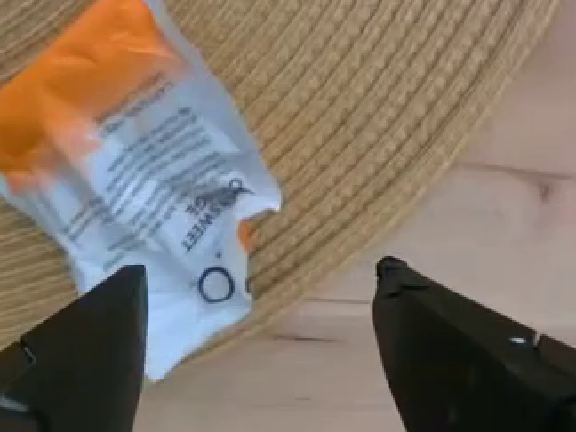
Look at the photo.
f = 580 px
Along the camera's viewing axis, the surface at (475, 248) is 16.2 cm out.
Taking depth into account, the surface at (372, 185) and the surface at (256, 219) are 3.0 cm apart.
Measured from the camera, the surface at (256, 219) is 14.5 cm away.
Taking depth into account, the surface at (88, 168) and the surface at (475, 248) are 10.3 cm apart.
